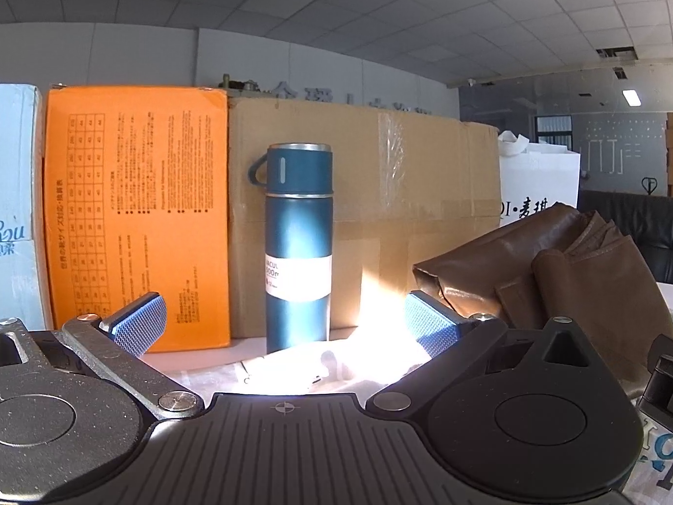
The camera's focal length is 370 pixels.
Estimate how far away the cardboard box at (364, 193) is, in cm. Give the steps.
Physical size ≈ 27.1 cm
Endpoints: (363, 107), (366, 321)
Size in pixels = sqrt((366 - 363)^2 + (321 - 107)^2) = 214 px
Depth = focal length * physical size / size in pixels = 370 * 27.1 / 214 = 46.9 cm
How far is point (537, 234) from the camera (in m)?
0.32
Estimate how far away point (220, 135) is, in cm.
37.0
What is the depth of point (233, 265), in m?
0.39
